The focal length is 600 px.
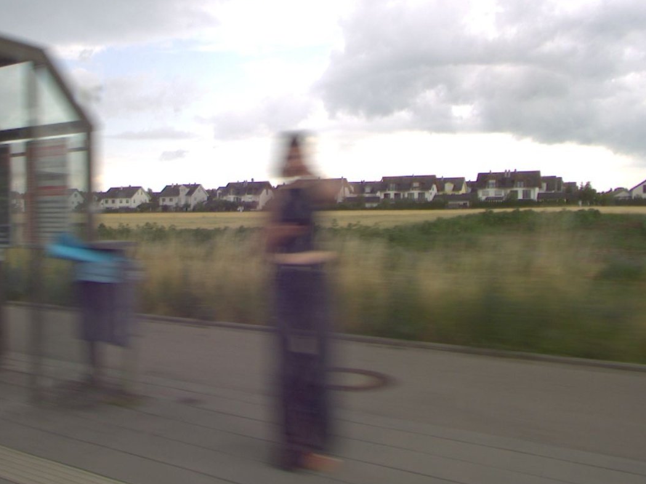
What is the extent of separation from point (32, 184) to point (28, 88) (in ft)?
2.24

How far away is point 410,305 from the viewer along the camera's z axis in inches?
268

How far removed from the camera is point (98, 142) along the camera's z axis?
184 inches

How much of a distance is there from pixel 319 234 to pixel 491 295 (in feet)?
12.9

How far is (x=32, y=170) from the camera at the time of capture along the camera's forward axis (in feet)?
15.8

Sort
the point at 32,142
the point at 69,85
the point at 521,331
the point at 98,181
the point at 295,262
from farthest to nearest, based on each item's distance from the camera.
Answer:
the point at 521,331, the point at 98,181, the point at 69,85, the point at 32,142, the point at 295,262

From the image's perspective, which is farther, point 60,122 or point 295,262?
point 60,122

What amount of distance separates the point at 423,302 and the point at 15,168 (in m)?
4.46

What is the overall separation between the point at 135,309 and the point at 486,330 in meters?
3.92

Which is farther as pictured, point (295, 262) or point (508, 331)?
point (508, 331)

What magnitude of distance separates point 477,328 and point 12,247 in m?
4.73

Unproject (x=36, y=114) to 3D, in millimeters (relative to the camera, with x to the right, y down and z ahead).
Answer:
(-2070, -888, 4111)

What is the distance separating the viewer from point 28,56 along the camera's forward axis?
13.2 feet

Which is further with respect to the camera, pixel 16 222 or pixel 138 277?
pixel 16 222

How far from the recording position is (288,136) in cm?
327

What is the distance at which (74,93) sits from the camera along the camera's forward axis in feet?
14.5

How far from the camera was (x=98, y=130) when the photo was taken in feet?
15.2

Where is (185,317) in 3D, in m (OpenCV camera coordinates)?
(-1.93, 1.02, 8.28)

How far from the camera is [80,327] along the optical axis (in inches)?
296

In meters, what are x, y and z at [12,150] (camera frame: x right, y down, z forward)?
(-2.68, -0.76, 4.88)

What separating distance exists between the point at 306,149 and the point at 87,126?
2.21 meters

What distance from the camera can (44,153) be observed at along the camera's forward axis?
15.4ft

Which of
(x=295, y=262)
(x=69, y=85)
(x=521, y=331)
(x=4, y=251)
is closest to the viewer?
(x=295, y=262)
